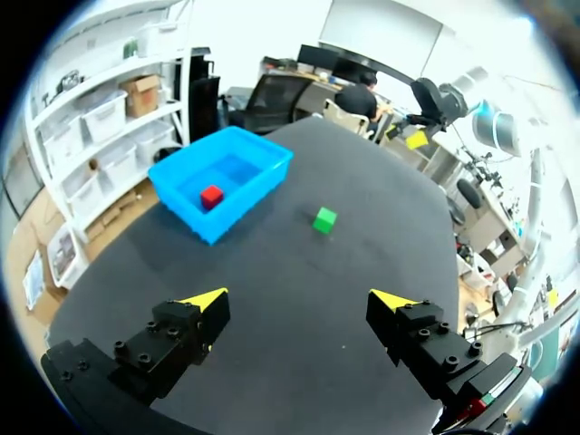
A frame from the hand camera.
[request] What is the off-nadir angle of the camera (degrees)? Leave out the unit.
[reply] 42
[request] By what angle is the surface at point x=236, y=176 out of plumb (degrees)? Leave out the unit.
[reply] 89
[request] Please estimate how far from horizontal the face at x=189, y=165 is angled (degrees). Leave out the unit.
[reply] 85
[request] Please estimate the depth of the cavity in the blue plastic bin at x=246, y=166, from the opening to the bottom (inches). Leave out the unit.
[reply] 2.7
